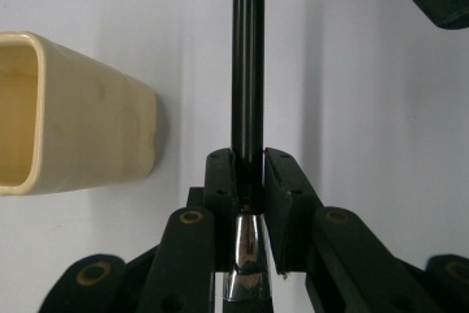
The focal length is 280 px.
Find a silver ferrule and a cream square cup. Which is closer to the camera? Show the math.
Silver ferrule: at (246, 284), depth ≈ 8.6 cm
Cream square cup: at (48, 116), depth ≈ 13.4 cm
Compare the depths: 8.6 < 13.4
Closer: silver ferrule
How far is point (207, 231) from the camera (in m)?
0.066
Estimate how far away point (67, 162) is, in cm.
14.6
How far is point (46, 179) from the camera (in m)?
0.139
